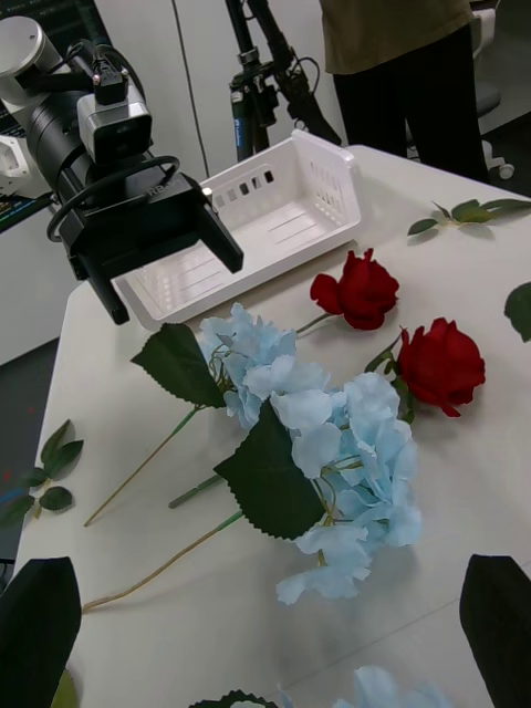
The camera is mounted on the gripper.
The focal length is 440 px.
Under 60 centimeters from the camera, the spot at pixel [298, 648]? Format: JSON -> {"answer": true}
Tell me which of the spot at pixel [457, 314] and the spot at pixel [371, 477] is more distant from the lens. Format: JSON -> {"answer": "spot at pixel [457, 314]"}
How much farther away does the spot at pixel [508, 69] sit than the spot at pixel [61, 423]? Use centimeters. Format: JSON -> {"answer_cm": 167.6}
